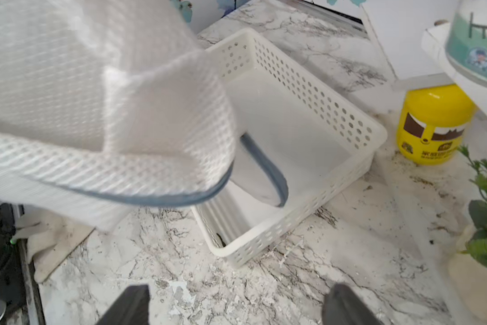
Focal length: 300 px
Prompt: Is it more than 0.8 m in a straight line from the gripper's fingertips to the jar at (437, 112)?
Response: nope

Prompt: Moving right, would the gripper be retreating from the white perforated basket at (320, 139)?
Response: nope

